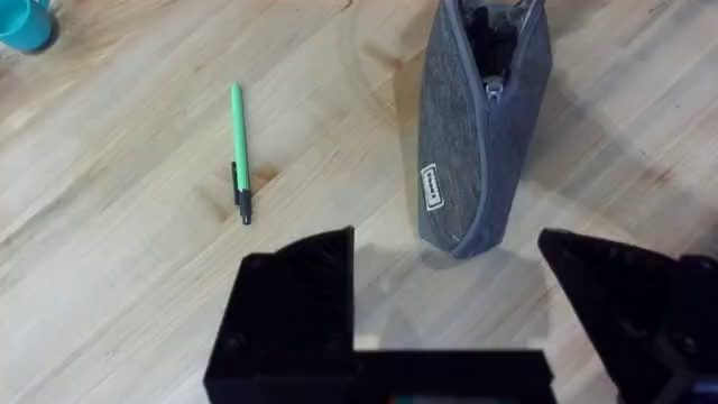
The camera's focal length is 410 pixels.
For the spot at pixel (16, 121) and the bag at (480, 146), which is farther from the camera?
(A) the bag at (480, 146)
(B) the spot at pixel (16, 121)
(B)
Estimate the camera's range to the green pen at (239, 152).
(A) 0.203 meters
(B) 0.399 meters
(B)
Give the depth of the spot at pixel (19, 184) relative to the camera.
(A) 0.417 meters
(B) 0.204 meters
(A)
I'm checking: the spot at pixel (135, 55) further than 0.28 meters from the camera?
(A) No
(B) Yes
(B)
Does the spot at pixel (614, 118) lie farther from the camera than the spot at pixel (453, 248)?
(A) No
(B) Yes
(B)
